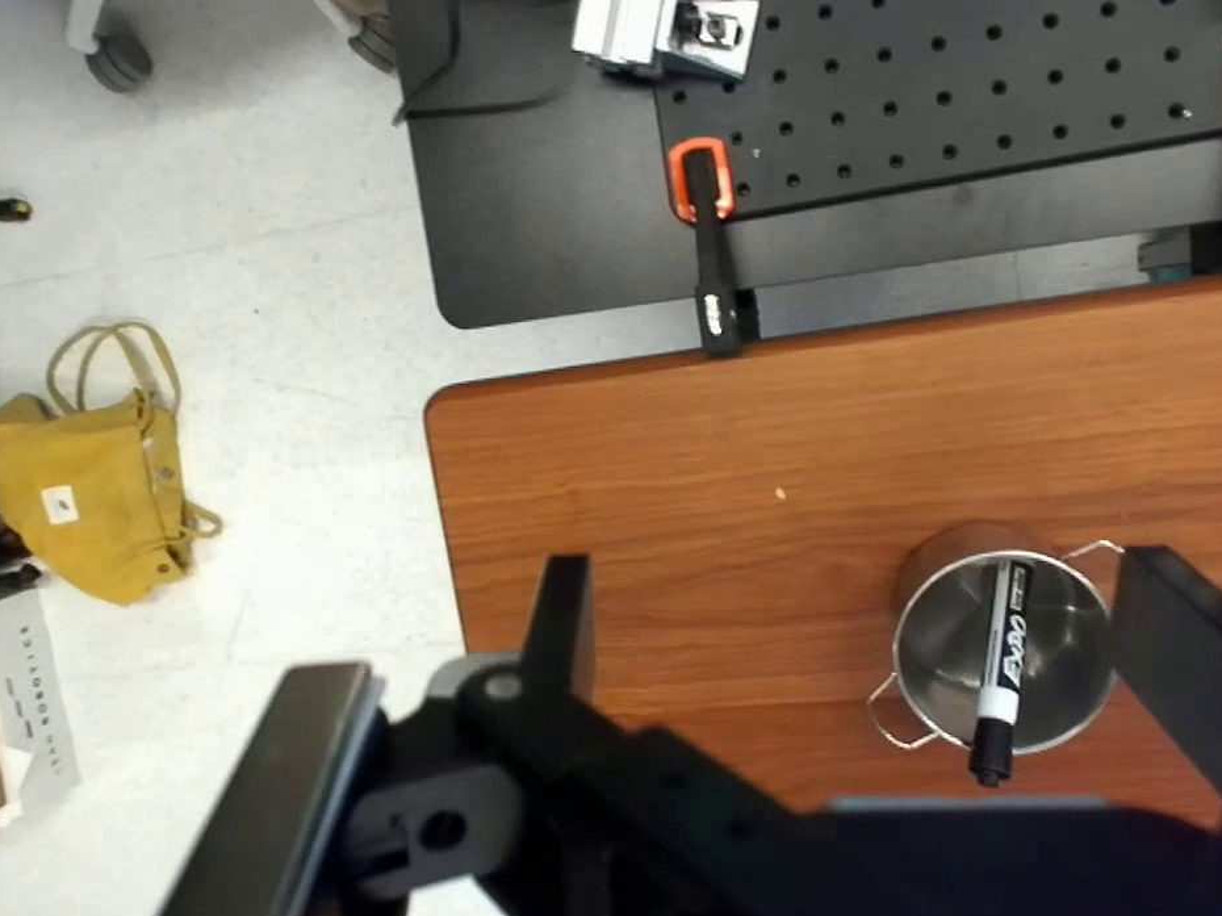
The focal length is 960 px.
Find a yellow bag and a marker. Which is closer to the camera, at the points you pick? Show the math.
Yellow bag: pixel (87, 492), depth ≈ 142.3 cm
Marker: pixel (1004, 644), depth ≈ 46.3 cm
Comparison: 46.3 < 142.3
Answer: marker
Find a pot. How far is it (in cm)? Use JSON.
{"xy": [1064, 670], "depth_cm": 46.9}
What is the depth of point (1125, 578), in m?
0.162
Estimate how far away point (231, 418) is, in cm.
145.4
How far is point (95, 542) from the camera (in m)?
1.442
